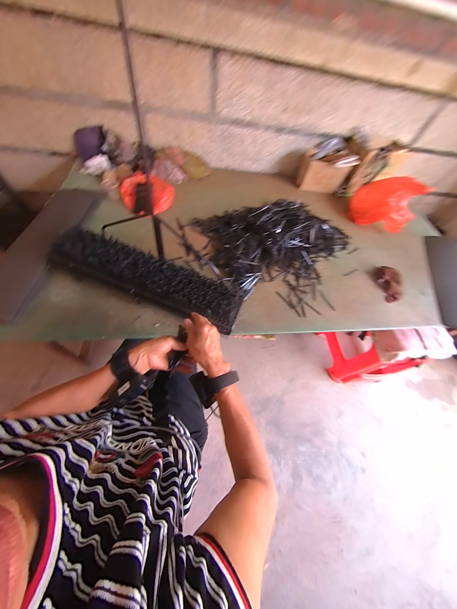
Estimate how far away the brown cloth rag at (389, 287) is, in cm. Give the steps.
Edges: (379, 266), (398, 301)
Physical size ≈ 16.3 cm
Size in pixels = sqrt((398 - 379)^2 + (301 - 266)^2) = 40 px
Focal length ≈ 200 px
Depth = focal length * physical size / size in pixels = 200 * 16.3 / 40 = 81.5 cm
